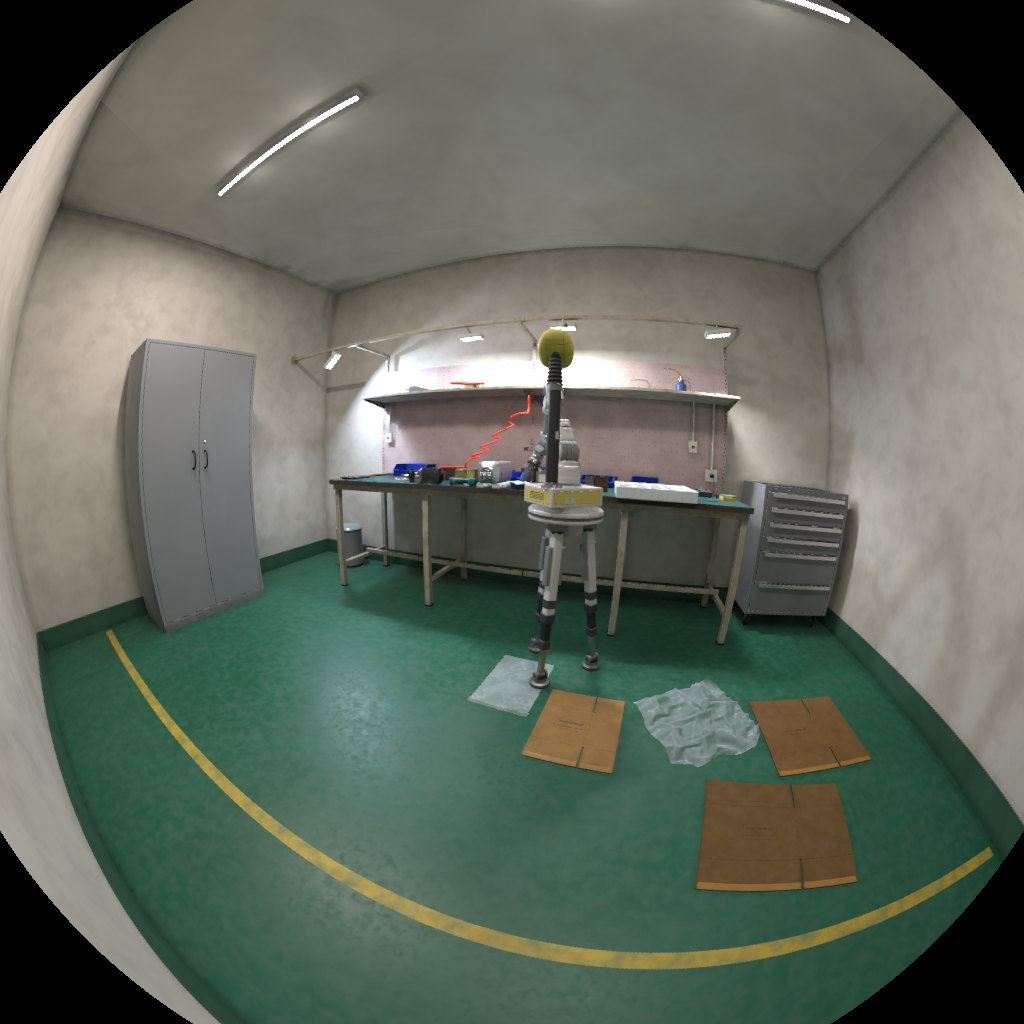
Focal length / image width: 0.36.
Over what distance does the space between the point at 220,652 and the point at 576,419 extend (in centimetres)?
275.9

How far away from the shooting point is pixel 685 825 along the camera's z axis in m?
0.737

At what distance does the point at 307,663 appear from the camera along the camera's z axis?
1.563m

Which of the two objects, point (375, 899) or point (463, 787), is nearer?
point (375, 899)

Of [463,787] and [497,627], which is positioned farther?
[497,627]

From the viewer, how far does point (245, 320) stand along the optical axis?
217.4cm

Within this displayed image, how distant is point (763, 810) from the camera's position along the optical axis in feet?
2.287

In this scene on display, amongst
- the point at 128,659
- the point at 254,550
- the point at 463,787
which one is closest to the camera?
the point at 463,787

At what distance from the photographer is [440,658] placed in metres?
1.779

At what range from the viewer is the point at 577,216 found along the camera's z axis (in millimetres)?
1931

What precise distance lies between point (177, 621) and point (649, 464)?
3389 mm

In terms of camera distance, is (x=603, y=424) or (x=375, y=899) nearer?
(x=375, y=899)

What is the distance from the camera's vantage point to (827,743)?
881 millimetres

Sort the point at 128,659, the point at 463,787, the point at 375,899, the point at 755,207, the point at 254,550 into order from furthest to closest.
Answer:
the point at 254,550 → the point at 755,207 → the point at 128,659 → the point at 463,787 → the point at 375,899

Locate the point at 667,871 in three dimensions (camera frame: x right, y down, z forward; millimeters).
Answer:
(430, 994, 583)

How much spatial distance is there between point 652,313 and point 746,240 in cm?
101.5

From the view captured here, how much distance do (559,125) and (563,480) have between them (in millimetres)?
1863

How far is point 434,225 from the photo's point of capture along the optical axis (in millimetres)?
2072

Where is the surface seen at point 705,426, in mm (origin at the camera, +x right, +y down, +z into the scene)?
(1360, -601, 2260)

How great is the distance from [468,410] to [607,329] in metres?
1.250

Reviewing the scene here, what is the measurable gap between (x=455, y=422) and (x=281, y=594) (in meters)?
1.936

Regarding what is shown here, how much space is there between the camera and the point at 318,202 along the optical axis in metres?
1.549

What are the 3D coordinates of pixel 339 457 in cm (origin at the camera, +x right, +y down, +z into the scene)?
(-172.7, -54.6, 333.5)
